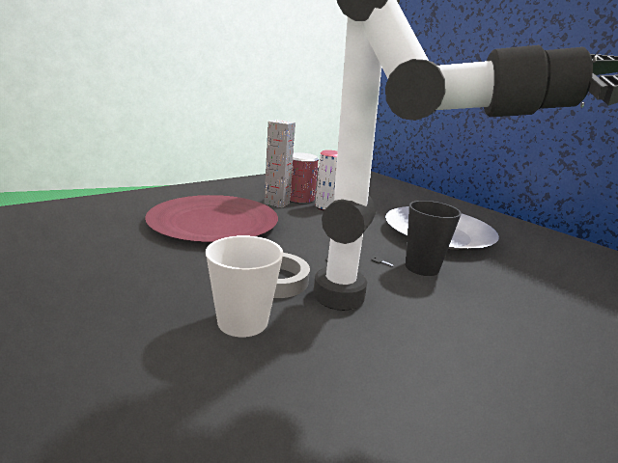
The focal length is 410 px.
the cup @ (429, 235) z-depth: 25.8 inches.
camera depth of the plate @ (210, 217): 33.1 inches.
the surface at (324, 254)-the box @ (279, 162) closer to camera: The surface at (324, 254).
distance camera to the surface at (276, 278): 19.3 inches.
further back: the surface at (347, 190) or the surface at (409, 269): The surface at (409, 269).
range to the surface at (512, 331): 22.1 inches.
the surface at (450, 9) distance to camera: 41.4 inches.
